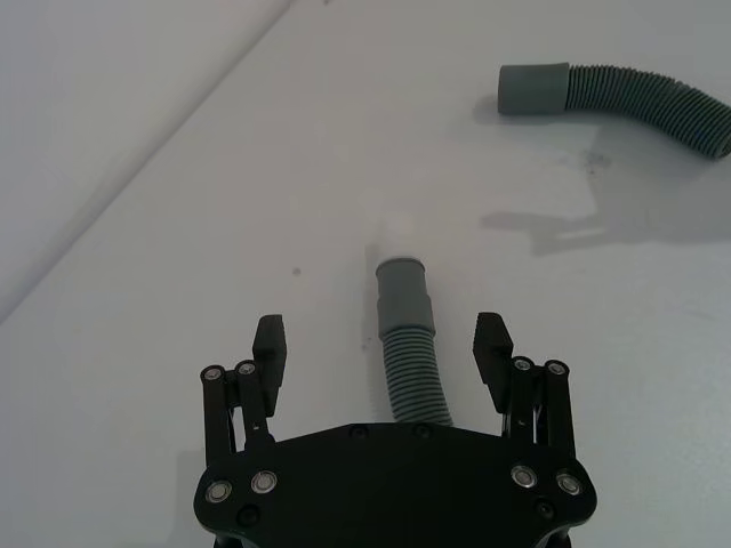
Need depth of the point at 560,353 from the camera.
213 mm

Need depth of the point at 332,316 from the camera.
256 mm

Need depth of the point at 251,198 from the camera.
327 mm

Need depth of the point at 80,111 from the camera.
298 mm

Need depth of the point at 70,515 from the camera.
229 mm

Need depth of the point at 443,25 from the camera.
382 mm

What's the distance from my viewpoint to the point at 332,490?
95 mm

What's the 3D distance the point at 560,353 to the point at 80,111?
330 mm

